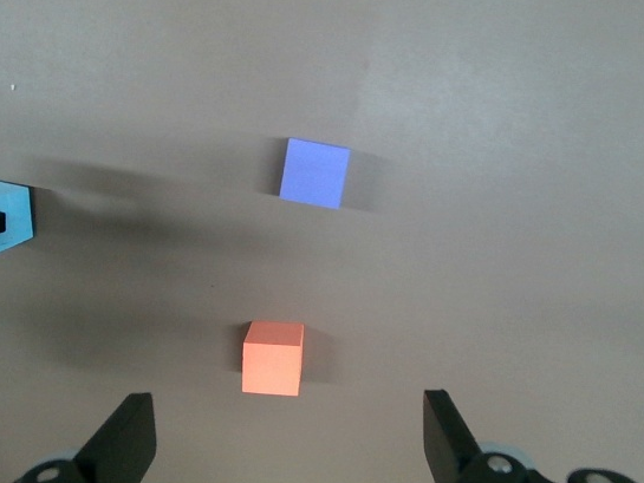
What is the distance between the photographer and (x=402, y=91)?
480 mm

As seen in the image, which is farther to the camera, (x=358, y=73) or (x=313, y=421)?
(x=313, y=421)

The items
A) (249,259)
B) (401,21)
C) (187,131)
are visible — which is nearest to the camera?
(401,21)

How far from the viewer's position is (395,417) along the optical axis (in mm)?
577

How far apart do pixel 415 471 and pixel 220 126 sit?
49.4 centimetres

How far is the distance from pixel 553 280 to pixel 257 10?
1.453ft

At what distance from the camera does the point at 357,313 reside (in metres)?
0.544

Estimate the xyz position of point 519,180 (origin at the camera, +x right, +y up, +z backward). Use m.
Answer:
(0.216, 0.068, -0.500)

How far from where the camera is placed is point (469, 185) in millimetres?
503

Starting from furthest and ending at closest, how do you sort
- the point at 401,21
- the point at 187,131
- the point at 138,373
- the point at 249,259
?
1. the point at 138,373
2. the point at 249,259
3. the point at 187,131
4. the point at 401,21

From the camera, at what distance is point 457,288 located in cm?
53.3

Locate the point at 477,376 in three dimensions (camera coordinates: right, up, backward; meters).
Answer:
(0.190, -0.164, -0.560)

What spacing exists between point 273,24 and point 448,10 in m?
0.179

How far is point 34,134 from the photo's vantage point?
0.499 meters

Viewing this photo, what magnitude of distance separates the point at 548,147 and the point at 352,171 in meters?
0.213

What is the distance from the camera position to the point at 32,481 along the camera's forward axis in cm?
10.2

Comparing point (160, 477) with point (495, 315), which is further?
point (160, 477)

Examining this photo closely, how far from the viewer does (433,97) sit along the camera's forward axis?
48.0cm

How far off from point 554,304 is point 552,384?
0.347 feet

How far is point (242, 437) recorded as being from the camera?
1.935 feet

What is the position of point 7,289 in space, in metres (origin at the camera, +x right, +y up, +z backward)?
(-0.380, -0.058, -0.546)

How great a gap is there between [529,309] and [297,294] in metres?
0.274
